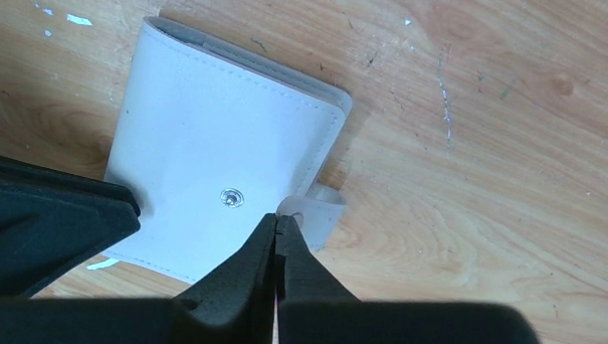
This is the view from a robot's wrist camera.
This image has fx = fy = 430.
Question: Tell me if the metal snap stud near <229, 197> is nearer to the camera than 7 centimetres. Yes or no?
Answer: no

Question: Find the distance between the spot at pixel <261, 274> and the camera. Measure in centimetres. A rough figure will do. Write numbers in words.
Answer: nine centimetres

Question: please estimate depth for the spot at pixel <454, 107>
Measure in centimetres. A rough figure will do. Write numbers in words.
Answer: sixteen centimetres

Question: I want to know how far the spot at pixel <384, 43> is from the camera. Measure in centimetres. A rough figure will do. Write numbers in words.
Answer: fifteen centimetres

Question: Distance of the spot at pixel <367, 139> from the lens? Measure in centimetres. A rough figure will do. Write numbers in words.
Answer: seventeen centimetres

Question: Depth reading at the spot at pixel <81, 51>? Measure in centimetres. A rough figure will do. Write numbers in words.
Answer: sixteen centimetres

Question: Is the spot at pixel <379, 218> at less than 43 centimetres from the camera? Yes or no?
Answer: yes

Question: Give me the range from the camera to the spot at pixel <457, 211>. Measure in centimetres. A rough figure will do. Write numbers in words.
Answer: nineteen centimetres

